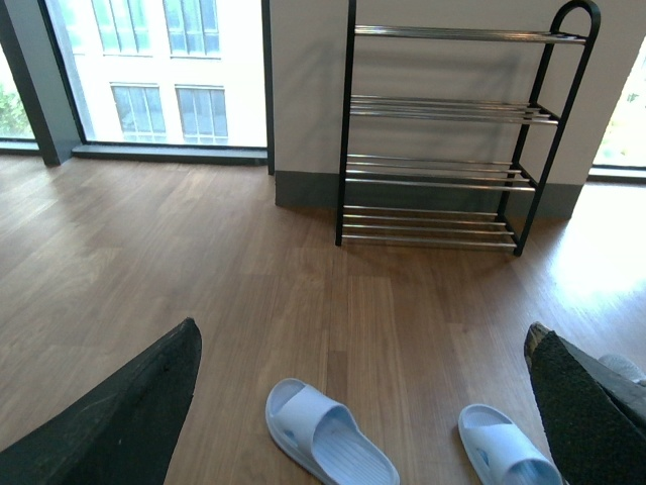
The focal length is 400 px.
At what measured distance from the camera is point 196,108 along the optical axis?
1951 millimetres

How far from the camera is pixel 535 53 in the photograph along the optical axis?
1043 mm

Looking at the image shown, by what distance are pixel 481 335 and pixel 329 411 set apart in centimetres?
37.2

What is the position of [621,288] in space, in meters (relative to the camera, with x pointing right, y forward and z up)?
(0.707, 0.945, -0.095)

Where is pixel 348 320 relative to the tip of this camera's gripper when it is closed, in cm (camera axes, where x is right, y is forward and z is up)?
(4.6, 74.2, -13.0)

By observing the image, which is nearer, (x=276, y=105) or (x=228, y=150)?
(x=276, y=105)

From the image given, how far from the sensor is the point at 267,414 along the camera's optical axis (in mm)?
646

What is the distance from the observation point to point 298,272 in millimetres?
987

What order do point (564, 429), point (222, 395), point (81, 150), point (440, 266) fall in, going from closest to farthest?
point (564, 429), point (222, 395), point (440, 266), point (81, 150)

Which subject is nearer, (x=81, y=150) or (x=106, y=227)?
(x=106, y=227)

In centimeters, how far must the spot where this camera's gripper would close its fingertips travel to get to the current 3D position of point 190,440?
62.6

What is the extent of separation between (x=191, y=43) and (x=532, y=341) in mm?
2060

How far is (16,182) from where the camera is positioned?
4.786 feet

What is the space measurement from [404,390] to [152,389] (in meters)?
0.69

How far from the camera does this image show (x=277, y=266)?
39.65 inches

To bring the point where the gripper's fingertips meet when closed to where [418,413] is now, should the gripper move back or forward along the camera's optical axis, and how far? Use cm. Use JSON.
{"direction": "forward", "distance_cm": 56.3}

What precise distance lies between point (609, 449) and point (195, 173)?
1624 millimetres

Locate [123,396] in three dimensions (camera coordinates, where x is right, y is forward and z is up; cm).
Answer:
(-3.5, 7.1, -2.6)

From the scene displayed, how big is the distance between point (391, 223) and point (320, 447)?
759 mm

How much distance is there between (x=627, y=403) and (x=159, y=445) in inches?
3.50

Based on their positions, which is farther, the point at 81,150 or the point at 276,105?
the point at 81,150

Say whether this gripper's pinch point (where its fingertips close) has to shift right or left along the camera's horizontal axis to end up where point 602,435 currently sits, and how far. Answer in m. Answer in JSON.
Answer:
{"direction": "right", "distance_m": 0.043}

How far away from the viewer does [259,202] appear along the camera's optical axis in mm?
1337

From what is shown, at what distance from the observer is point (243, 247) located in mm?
1089

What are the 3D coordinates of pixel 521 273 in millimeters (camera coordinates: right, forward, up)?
(492, 992, -62)

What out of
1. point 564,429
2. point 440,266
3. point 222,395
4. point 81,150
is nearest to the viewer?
point 564,429

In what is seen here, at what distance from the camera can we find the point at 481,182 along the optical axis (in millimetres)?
1253
